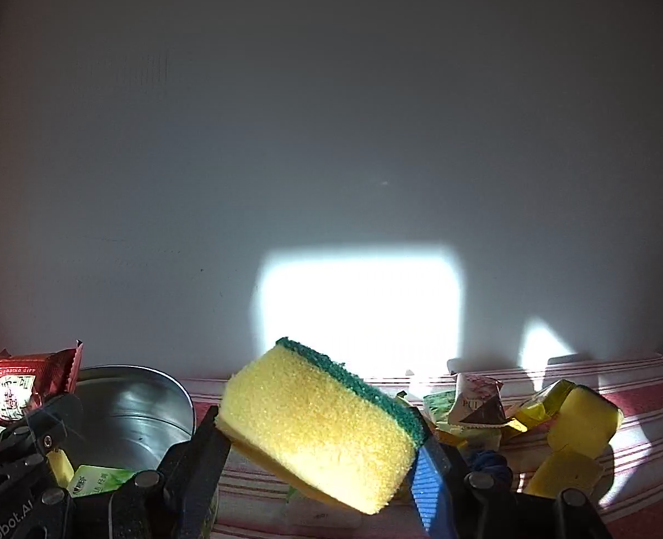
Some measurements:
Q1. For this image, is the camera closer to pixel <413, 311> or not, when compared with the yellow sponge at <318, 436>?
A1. no

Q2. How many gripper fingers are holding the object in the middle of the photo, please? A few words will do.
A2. Two fingers

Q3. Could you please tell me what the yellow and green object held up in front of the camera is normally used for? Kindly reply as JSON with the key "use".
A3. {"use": "scrubbing and cleaning dishes or surfaces"}

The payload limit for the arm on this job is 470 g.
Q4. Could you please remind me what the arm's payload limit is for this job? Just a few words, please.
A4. 470 g

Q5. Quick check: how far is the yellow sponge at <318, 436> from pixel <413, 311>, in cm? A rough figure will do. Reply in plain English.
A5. It comes to 30 cm.

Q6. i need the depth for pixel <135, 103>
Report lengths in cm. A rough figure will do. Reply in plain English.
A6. Looks like 33 cm.

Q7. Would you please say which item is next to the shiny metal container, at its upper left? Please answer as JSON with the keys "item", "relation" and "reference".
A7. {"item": "red wrapped packet", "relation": "next to", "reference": "shiny metal container"}

